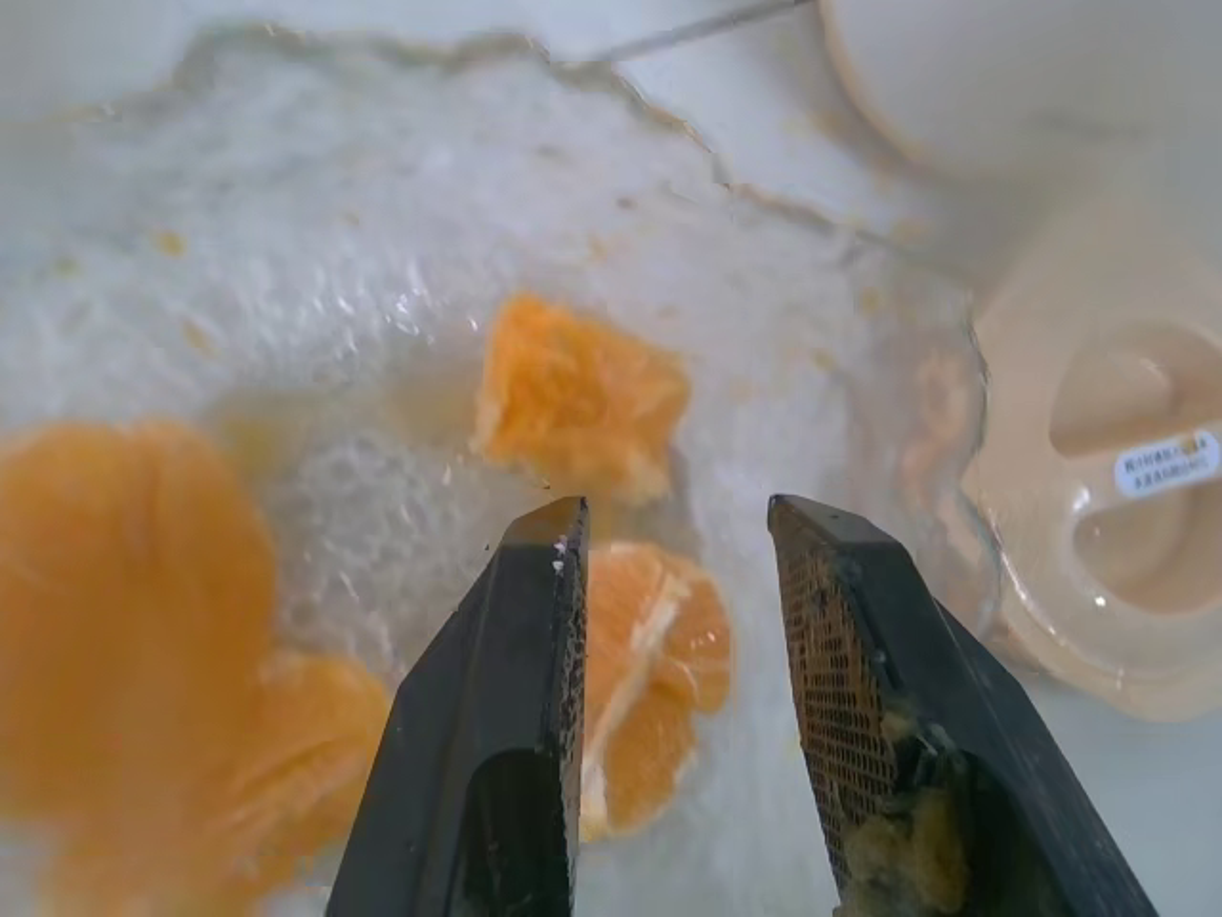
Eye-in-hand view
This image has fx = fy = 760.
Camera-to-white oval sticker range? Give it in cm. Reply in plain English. Roughly 20.2 centimetres.
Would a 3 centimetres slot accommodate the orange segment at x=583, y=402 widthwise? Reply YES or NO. NO
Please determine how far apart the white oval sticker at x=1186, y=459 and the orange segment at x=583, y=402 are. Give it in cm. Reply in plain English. Looks like 16.8 centimetres.
